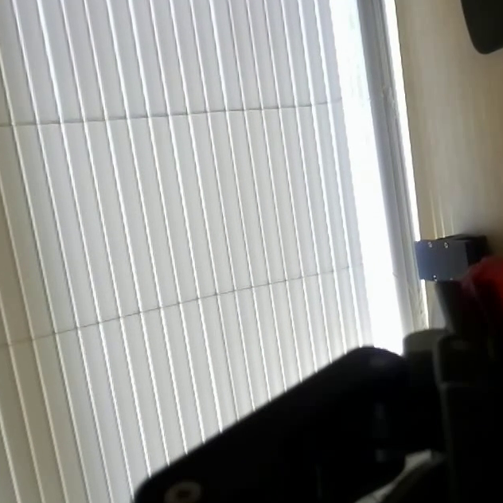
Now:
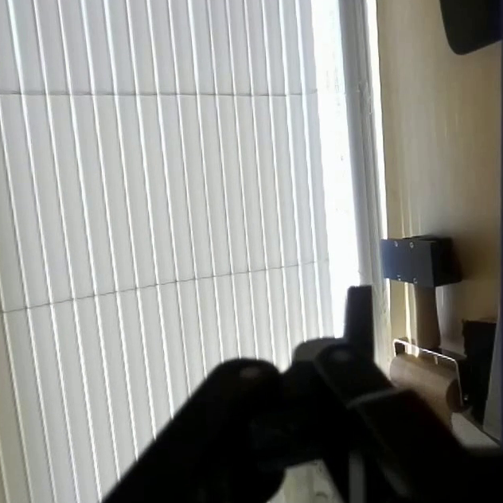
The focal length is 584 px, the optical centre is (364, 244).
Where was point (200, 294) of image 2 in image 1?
[241, 305]
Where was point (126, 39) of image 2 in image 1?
[155, 62]
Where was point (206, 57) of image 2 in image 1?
[233, 74]
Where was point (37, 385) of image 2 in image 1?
[90, 402]
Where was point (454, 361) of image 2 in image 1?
hidden
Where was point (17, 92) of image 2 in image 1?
[56, 122]
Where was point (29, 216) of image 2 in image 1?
[75, 240]
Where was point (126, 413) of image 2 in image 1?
[177, 426]
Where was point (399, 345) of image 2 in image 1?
hidden
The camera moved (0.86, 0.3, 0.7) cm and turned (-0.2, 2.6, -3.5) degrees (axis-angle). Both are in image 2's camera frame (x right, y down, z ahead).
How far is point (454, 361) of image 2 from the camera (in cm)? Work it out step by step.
Match in image 1: hidden, so can't triangulate
Estimated depth ≈ 63.4 cm
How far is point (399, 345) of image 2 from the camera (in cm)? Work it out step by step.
Match in image 1: hidden, so can't triangulate
Estimated depth ≈ 74.7 cm
